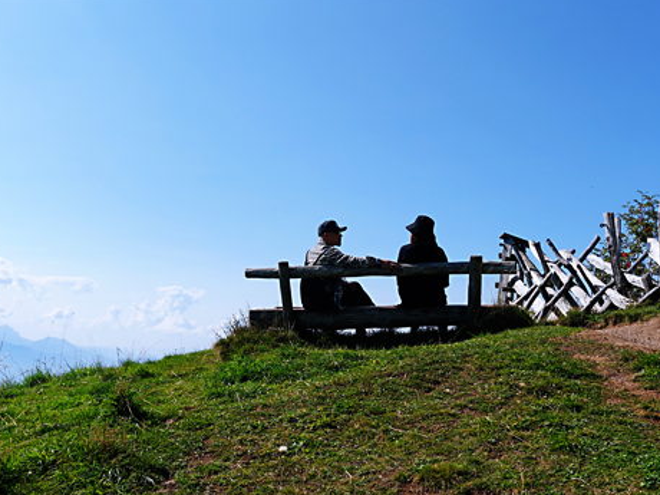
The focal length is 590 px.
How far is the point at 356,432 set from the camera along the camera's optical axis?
5.02 meters

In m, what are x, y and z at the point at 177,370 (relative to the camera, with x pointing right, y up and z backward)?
(-2.23, -1.81, -8.71)

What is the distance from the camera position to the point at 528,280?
15881mm

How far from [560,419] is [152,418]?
153 inches

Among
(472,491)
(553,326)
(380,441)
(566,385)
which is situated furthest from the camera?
(553,326)

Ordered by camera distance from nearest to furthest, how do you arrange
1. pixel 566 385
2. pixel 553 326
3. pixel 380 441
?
pixel 380 441 < pixel 566 385 < pixel 553 326

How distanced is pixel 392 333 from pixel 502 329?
1.88m

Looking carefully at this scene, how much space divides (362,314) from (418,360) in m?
3.33

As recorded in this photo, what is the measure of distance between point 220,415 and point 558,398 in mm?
3253

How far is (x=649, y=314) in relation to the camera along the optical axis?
9452mm

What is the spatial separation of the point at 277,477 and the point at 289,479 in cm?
11

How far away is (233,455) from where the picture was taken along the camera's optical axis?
4891 mm

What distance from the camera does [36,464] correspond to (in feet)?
16.5

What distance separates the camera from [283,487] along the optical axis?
4.33m

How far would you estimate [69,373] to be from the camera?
384 inches

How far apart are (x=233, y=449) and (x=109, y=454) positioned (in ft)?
3.30

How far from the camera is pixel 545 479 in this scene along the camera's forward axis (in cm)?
409

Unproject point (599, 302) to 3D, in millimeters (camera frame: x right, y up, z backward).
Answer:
(5604, -1138, -11993)

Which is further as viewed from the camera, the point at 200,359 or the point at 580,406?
the point at 200,359

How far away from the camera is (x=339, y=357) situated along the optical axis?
24.7 ft

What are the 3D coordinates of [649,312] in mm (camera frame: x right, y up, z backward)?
(5326, -1079, -9566)

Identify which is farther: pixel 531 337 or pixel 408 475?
pixel 531 337

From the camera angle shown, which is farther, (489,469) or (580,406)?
(580,406)
